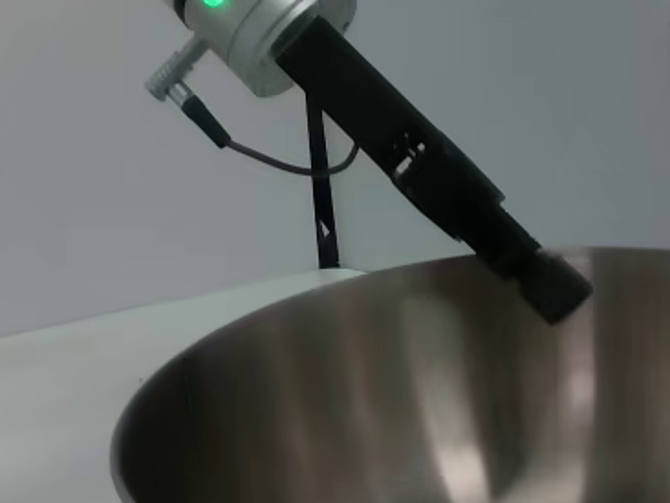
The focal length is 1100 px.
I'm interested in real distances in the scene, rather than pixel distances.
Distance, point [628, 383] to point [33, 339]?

Somewhere around 0.594 metres.

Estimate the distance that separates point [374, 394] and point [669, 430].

Somewhere around 0.105 metres.

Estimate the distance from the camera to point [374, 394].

Close to 0.417 metres.

